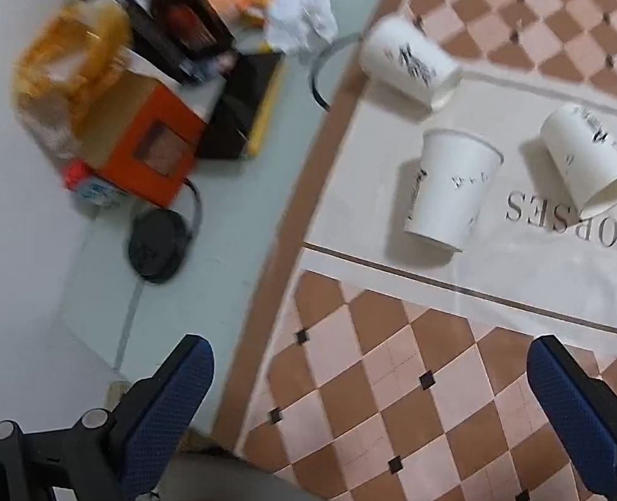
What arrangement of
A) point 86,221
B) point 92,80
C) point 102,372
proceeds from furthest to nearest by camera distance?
point 86,221 → point 102,372 → point 92,80

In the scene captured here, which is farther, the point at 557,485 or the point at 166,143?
the point at 166,143

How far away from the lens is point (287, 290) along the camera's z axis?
347 millimetres

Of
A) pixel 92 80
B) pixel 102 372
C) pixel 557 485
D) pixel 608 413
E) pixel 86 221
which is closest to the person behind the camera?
pixel 608 413

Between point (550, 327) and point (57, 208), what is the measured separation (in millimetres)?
575

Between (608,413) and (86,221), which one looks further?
(86,221)

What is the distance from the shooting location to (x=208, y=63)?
0.46m

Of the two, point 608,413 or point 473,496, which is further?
point 473,496

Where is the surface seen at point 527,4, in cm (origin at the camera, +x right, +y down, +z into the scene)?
(25.0, -29.4, 32.7)

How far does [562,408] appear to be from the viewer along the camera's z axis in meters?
0.08

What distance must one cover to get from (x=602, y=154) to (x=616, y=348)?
0.525 ft

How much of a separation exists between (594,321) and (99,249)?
562 millimetres

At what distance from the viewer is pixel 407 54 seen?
30.0 centimetres

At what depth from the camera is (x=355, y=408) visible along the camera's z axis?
0.30 m

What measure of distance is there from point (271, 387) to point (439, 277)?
17.7cm

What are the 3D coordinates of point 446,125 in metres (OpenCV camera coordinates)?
(0.129, -0.119, 0.330)

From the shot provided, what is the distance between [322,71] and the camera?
401 millimetres

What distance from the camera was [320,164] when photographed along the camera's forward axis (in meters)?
0.37

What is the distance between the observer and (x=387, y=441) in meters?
0.28

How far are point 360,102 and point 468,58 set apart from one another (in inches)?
5.00

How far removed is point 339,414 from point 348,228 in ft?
0.54

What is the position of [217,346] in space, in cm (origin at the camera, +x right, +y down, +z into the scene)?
(-9.2, 9.4, 36.2)

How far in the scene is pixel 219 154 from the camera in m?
0.39
